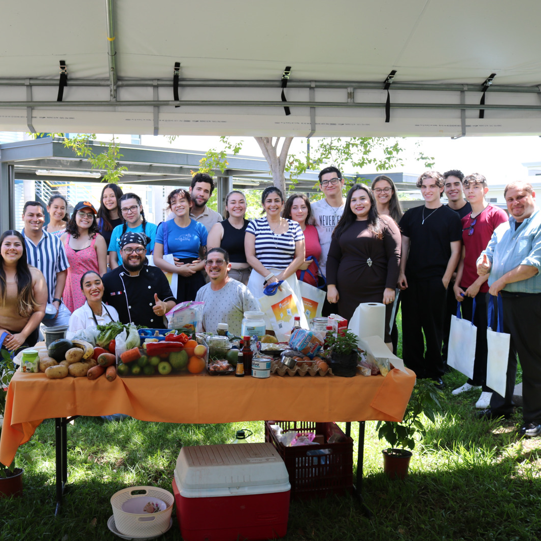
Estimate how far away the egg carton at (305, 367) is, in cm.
289.6
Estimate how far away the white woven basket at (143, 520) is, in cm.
278.7
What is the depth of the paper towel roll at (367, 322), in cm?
348.4
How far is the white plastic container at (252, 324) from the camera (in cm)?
341.6
